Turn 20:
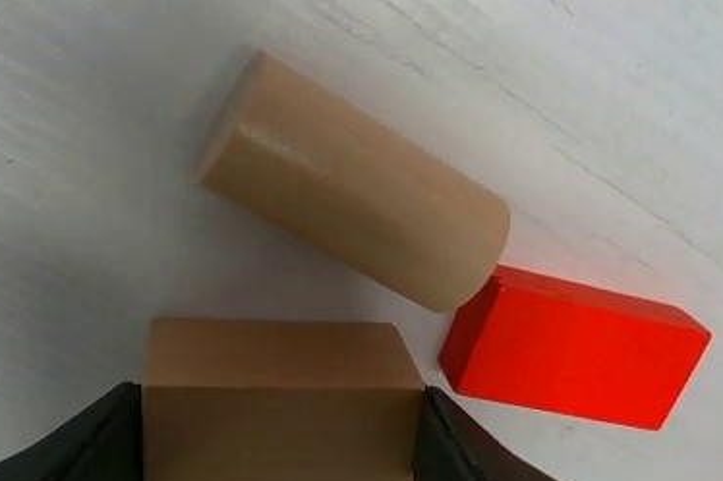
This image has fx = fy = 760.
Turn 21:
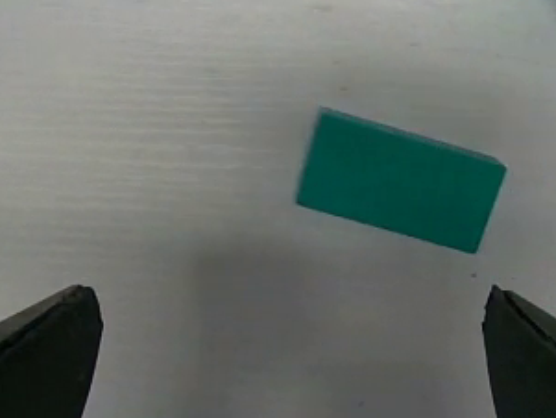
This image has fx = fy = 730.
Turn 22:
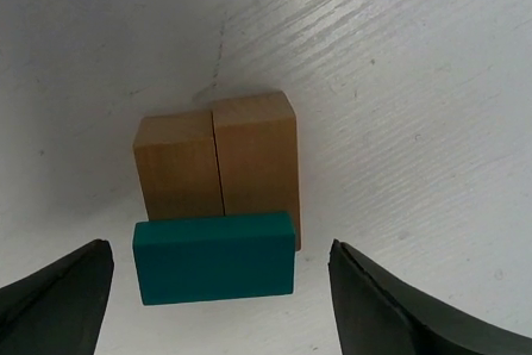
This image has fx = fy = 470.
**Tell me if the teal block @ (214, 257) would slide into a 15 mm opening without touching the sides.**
no

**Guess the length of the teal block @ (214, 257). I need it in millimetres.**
49

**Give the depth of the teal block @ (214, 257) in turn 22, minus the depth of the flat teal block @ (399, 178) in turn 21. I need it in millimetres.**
-40

